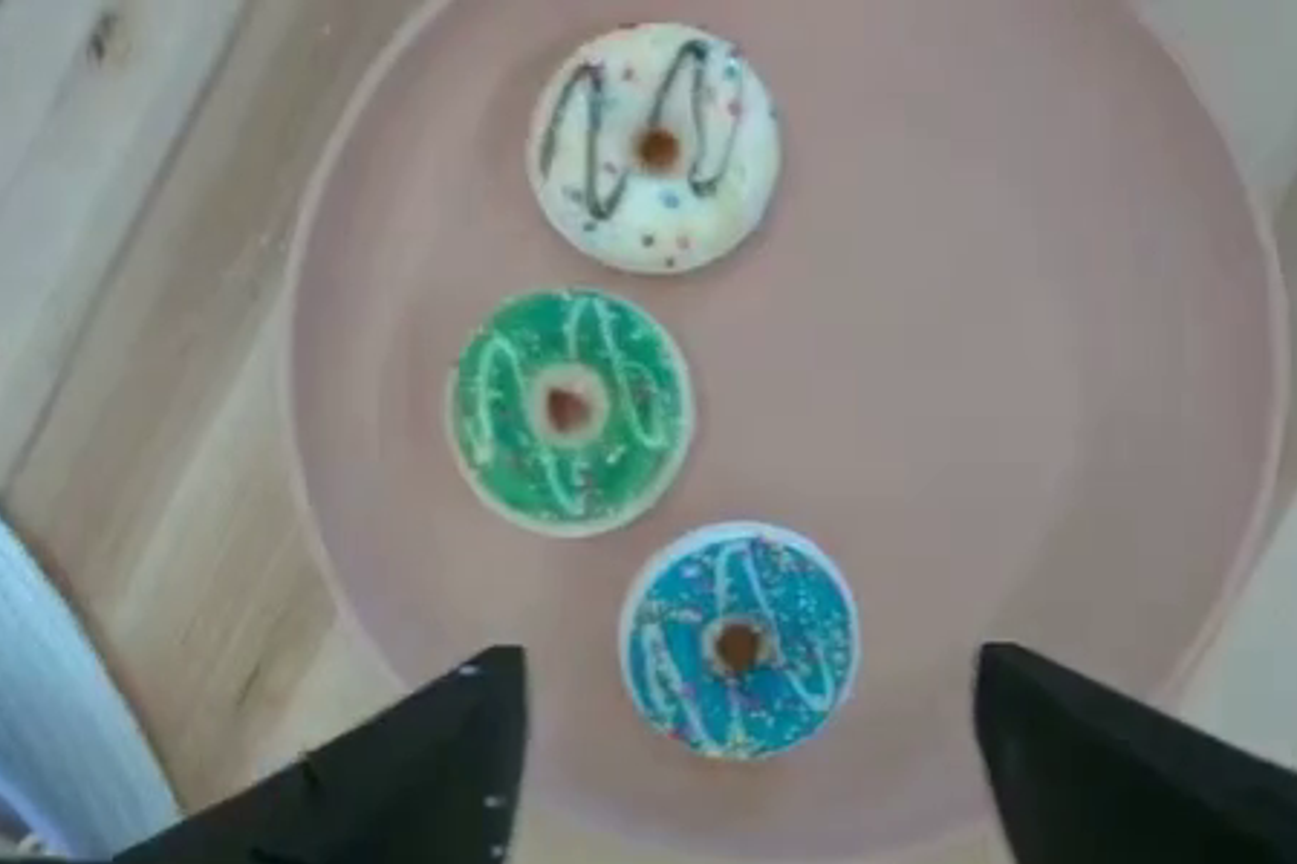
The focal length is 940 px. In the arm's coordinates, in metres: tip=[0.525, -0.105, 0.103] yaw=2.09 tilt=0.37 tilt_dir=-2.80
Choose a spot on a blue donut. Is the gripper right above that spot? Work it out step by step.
Blue donut: pixel (740, 579)
Going straight down, the gripper lands at: (699, 631)
Error right in the picture ≈ 0.009 m
Error up in the picture ≈ 0.011 m
Picture right, in the arm's axes = (cos(yaw), sin(yaw)) = (cos(2.09), sin(2.09)) = (-0.496, 0.868)
Picture up, in the arm's axes = (-sin(yaw), cos(yaw)) = (-0.868, -0.496)
Move = error right * picture right + error up * picture up = 0.009 * (-0.496, 0.868) + 0.011 * (-0.868, -0.496) = (-0.014, 0.002) m
Goal = tip + move = (0.525, -0.105) + (-0.014, 0.002) = (0.511, -0.103) m
Length of the move = sqrt((-0.014)^2 + 0.002^2) = 0.014 m
Lined up (within 0.02 m)? 0.014 < 0.02, so yes
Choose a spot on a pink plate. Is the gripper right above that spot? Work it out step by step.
Pink plate: pixel (977, 336)
Going straight down, the gripper lands at: (699, 631)
Error right in the picture ≈ 0.061 m
Error up in the picture ≈ 0.062 m
Picture right, in the arm's axes = (cos(yaw), sin(yaw)) = (cos(2.09), sin(2.09)) = (-0.496, 0.868)
Picture up, in the arm's axes = (-sin(yaw), cos(yaw)) = (-0.868, -0.496)
Move = error right * picture right + error up * picture up = 0.061 * (-0.496, 0.868) + 0.062 * (-0.868, -0.496) = (-0.084, 0.022) m
Goal = tip + move = (0.525, -0.105) + (-0.084, 0.022) = (0.441, -0.083) m
Length of the move = sqrt((-0.084)^2 + 0.022^2) = 0.087 m
Lined up (within 0.02 m)? 0.087 >= 0.02, so no
